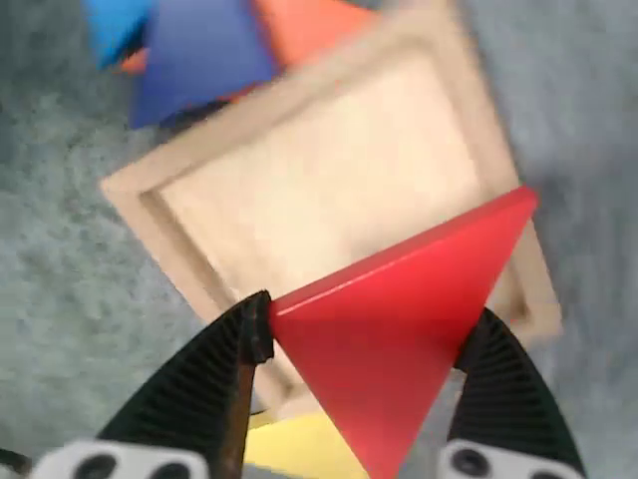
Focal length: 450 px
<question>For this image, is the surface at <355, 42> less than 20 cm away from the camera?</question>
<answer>Yes.</answer>
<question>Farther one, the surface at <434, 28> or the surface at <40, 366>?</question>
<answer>surface at <40, 366></answer>
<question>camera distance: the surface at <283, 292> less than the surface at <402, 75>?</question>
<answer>No.</answer>
